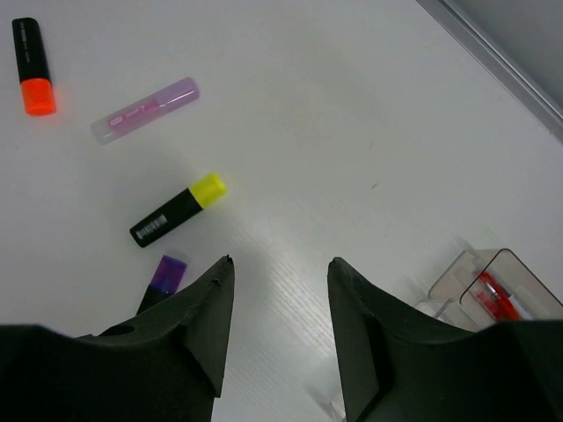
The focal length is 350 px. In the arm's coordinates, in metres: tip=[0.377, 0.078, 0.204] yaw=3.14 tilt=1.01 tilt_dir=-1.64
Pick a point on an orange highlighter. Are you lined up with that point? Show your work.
Orange highlighter: at (33, 78)
Going straight down, the gripper lands at: (261, 267)
Offset right in the picture ≈ -0.232 m
Offset up in the picture ≈ 0.193 m
Picture right, in the arm's axes = (cos(yaw), sin(yaw)) = (cos(3.14), sin(3.14)) = (-1.000, 0.002)
Picture up, in the arm's axes = (-sin(yaw), cos(yaw)) = (-0.002, -1.000)
Move = offset right × picture right + offset up × picture up = -0.232 × (-1.000, 0.002) + 0.193 × (-0.002, -1.000) = (0.232, -0.193) m
Target = tip + move = (0.377, 0.078) + (0.232, -0.193) = (0.609, -0.115) m
Length of the move = √(0.232² + (-0.193)²) = 0.302 m
Lined up (within 0.02 m)? 0.302 ≥ 0.02, so no
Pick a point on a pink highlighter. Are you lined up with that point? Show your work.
Pink highlighter: at (121, 122)
Going straight down, the gripper lands at: (261, 267)
Offset right in the picture ≈ -0.145 m
Offset up in the picture ≈ 0.150 m
Picture right, in the arm's axes = (cos(yaw), sin(yaw)) = (cos(3.14), sin(3.14)) = (-1.000, 0.002)
Picture up, in the arm's axes = (-sin(yaw), cos(yaw)) = (-0.002, -1.000)
Move = offset right × picture right + offset up × picture up = -0.145 × (-1.000, 0.002) + 0.150 × (-0.002, -1.000) = (0.145, -0.150) m
Target = tip + move = (0.377, 0.078) + (0.145, -0.150) = (0.522, -0.072) m
Length of the move = √(0.145² + (-0.150)²) = 0.209 m
Lined up (within 0.02 m)? 0.209 ≥ 0.02, so no
